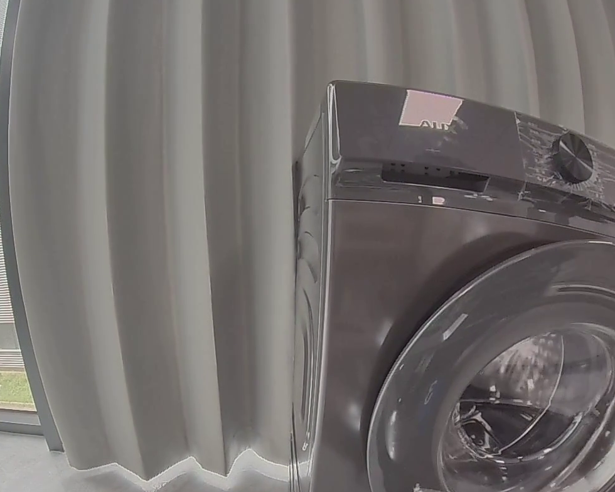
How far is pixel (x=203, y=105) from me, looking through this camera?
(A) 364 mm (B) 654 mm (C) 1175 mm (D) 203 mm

(B) 654 mm

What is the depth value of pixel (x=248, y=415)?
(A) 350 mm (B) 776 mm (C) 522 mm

(B) 776 mm

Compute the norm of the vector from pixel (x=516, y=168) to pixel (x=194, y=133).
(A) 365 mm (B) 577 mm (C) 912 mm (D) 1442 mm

(B) 577 mm

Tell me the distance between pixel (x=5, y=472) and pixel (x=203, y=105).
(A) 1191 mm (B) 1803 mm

(A) 1191 mm

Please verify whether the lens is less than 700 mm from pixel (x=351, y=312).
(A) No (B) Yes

(B) Yes

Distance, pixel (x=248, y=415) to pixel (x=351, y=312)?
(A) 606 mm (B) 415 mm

(A) 606 mm

